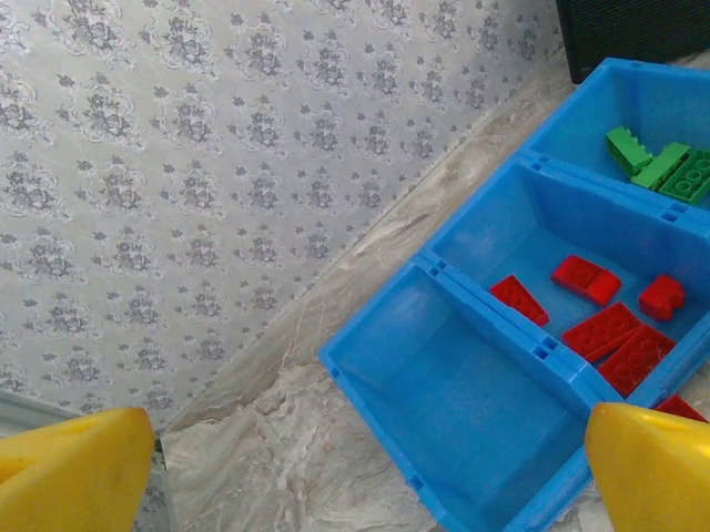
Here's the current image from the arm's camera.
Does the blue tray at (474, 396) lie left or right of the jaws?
right
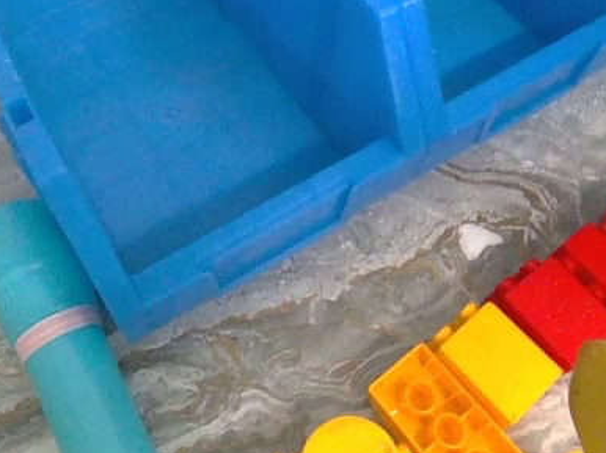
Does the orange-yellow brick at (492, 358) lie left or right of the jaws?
right
